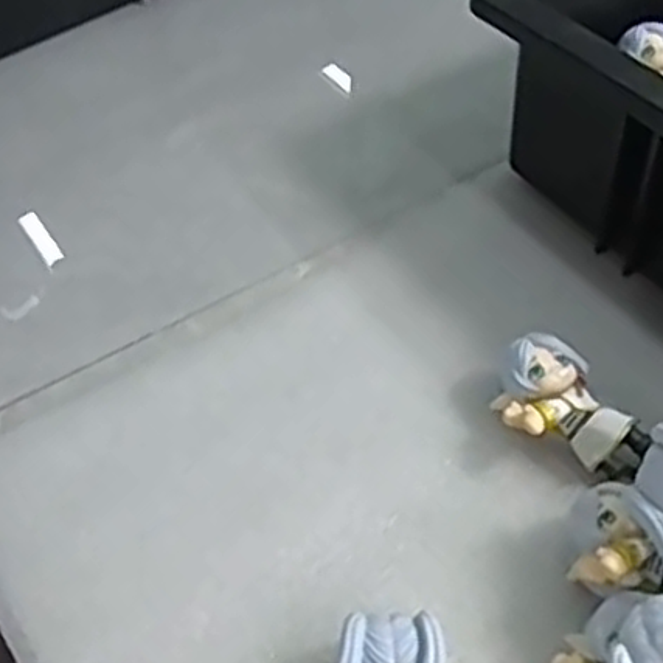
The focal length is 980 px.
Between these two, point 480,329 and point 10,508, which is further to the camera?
point 480,329

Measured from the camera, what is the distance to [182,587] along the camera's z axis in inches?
12.86

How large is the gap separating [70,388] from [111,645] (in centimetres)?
11.0

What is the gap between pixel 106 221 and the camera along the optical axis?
44.4 cm

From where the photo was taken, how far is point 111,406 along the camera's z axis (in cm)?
37.7

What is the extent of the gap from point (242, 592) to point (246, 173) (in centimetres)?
21.6

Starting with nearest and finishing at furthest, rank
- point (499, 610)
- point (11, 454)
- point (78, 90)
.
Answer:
point (499, 610), point (11, 454), point (78, 90)

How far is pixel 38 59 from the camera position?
53.7 centimetres

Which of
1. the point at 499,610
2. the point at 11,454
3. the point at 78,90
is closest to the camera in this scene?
the point at 499,610

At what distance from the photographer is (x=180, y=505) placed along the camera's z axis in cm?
34.6

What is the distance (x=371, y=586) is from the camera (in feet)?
1.076

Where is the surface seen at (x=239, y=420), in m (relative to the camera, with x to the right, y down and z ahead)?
(-0.035, 0.033, 0.370)

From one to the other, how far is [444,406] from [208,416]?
3.48 inches

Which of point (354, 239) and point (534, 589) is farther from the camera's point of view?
point (354, 239)

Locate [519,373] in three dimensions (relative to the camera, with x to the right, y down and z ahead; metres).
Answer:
(0.065, 0.014, 0.352)

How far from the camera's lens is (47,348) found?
39.8 cm

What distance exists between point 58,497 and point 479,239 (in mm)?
207

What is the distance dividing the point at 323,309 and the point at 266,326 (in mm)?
25

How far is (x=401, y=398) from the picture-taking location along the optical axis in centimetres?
37.5

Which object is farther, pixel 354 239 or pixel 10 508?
pixel 354 239

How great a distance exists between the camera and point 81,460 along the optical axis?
359mm

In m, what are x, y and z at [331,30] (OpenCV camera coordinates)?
(0.000, -0.170, 0.546)

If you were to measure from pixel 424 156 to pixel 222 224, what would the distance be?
0.335 ft
